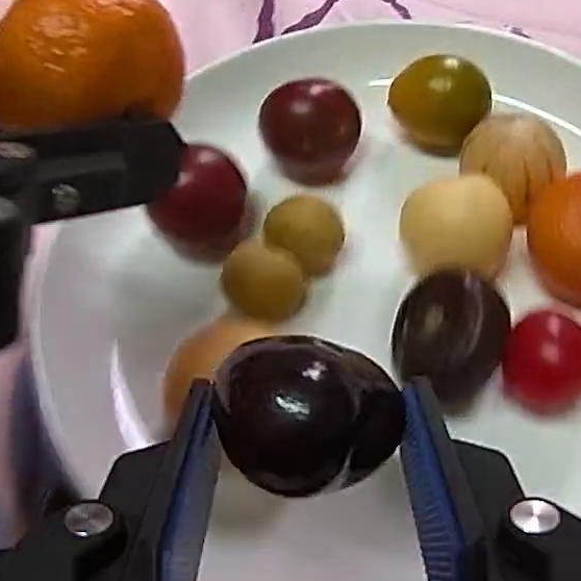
Input: With one ping from a sonar on the camera, would it pick up the echo off the dark plum at pixel 308,413 after the one off the greenish-yellow fruit at pixel 437,103?
Output: no
Input: When passing the greenish-yellow fruit at pixel 437,103 over to the dark plum at pixel 308,413, does the object travel rightward in the photo?
Output: no
Input: If a background remover erased everything farther away than the nearer of the dark plum at pixel 308,413 and the greenish-yellow fruit at pixel 437,103, would the dark plum at pixel 308,413 be erased?
Output: no
Input: If you stood behind the lens, would the dark plum at pixel 308,413 be on your right compared to the greenish-yellow fruit at pixel 437,103?
Output: no
Input: Would the dark plum at pixel 308,413 have a smaller row number than the greenish-yellow fruit at pixel 437,103 in an image array where row 0 is the top?
Output: no
